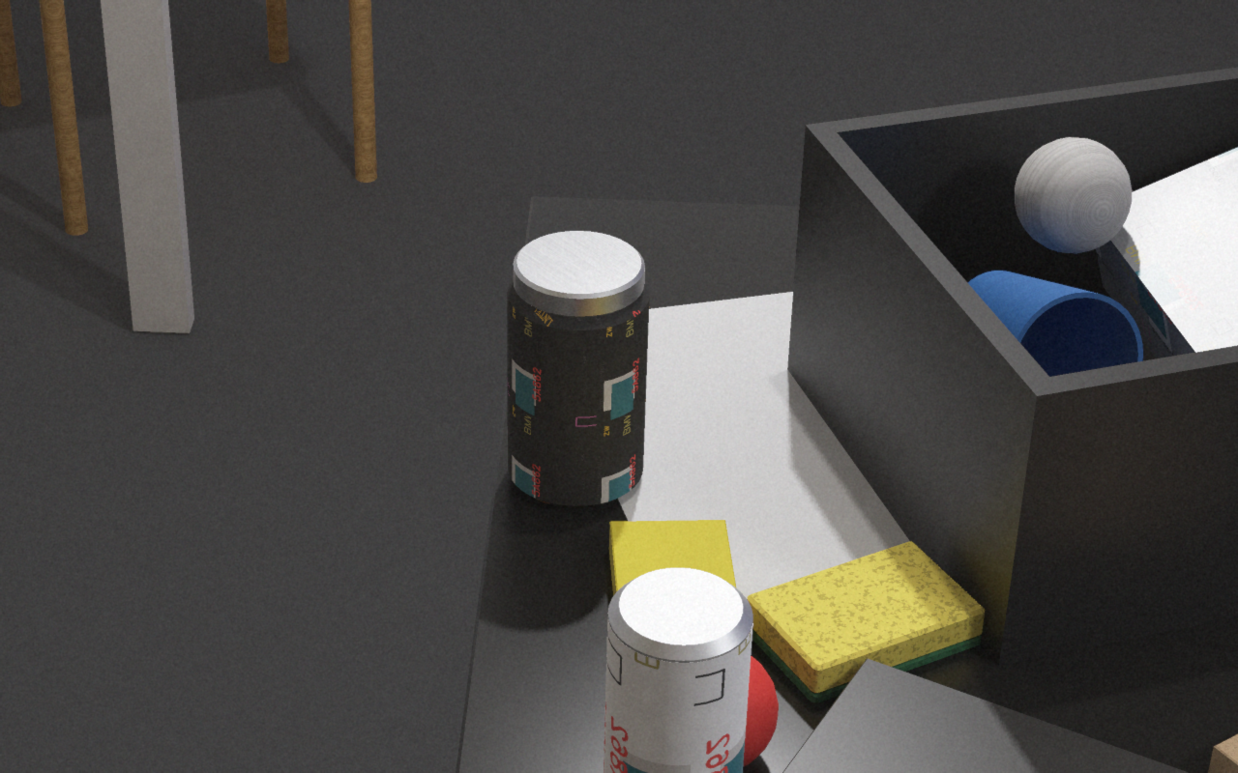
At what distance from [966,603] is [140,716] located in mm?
1201

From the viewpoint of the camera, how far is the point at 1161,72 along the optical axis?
3508 millimetres

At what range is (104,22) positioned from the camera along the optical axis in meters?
2.637

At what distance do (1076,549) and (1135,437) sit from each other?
0.069m

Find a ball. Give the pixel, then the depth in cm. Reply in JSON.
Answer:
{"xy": [1073, 195], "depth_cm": 137.6}

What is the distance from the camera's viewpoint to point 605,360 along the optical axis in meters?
1.336

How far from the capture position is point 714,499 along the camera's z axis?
140.5 centimetres

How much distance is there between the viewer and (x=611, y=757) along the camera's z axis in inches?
36.05

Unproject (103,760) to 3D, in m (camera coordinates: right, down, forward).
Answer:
(-0.471, 0.343, 2.240)

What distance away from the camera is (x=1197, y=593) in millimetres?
1305

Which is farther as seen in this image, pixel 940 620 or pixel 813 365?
pixel 813 365

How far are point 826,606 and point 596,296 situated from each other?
0.206 meters

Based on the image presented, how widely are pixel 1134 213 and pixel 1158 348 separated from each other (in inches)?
3.19

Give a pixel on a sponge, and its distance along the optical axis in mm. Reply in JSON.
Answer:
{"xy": [864, 619], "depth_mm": 1276}

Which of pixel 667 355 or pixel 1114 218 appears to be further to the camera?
pixel 667 355

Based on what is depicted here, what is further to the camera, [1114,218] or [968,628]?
[1114,218]

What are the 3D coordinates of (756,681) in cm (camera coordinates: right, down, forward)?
(6.7, 14.3, 118.8)

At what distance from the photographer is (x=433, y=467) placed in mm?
2643

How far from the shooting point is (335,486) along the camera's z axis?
2.609 m
